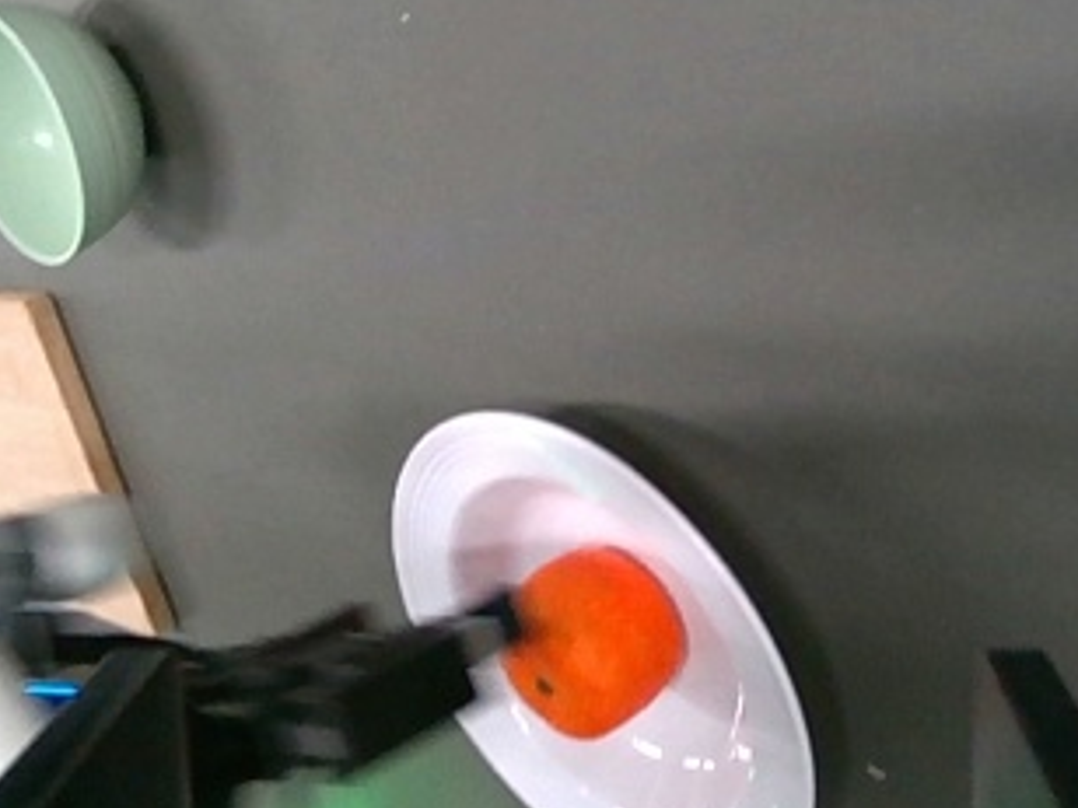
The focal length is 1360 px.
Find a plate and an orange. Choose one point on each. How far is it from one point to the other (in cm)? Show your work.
Plate: pixel (691, 806), depth ≈ 54.0 cm
Orange: pixel (600, 648), depth ≈ 49.8 cm
Offset in the image plane ≈ 8.4 cm
Depth offset = 54.0 − 49.8 = 4.2 cm
Distance = √(offset in the image plane² + depth offset²) = √(8.4² + 4.2²) = 9.4 cm
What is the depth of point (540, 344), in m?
0.538
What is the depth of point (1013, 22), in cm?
36.2
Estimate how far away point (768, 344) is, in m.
0.459
